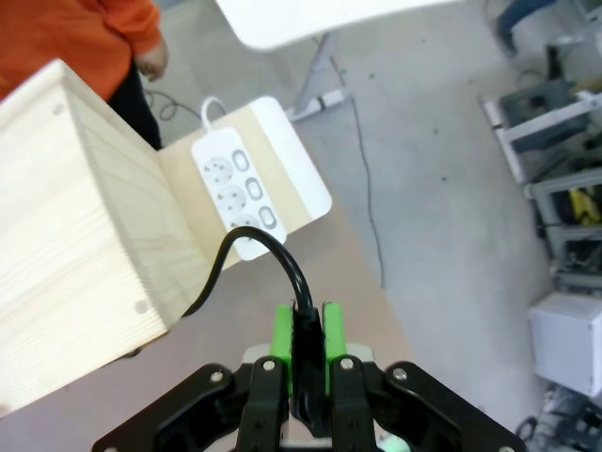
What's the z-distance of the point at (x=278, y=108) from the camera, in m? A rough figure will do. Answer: 0.49 m, roughly.
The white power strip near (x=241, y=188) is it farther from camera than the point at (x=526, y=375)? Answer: no
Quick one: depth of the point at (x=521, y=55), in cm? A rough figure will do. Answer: Depth: 173 cm.
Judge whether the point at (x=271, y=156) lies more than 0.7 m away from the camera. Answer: no
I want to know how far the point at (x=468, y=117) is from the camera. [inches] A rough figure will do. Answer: Around 64 in.
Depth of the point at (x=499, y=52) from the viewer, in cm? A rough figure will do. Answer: Around 169 cm.
